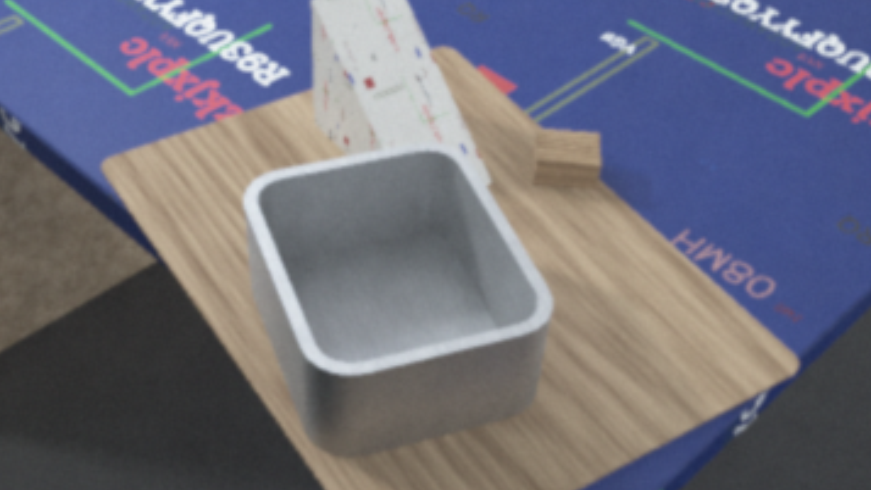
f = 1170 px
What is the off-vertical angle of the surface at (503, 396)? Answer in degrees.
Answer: 0
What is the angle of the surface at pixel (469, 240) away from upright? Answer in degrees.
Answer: 0
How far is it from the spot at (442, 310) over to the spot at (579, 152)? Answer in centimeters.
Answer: 15.6
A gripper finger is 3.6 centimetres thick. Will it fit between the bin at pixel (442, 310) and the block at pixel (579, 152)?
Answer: Yes.
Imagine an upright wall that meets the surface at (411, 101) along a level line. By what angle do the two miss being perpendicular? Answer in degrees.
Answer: 40
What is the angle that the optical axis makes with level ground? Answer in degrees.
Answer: 43
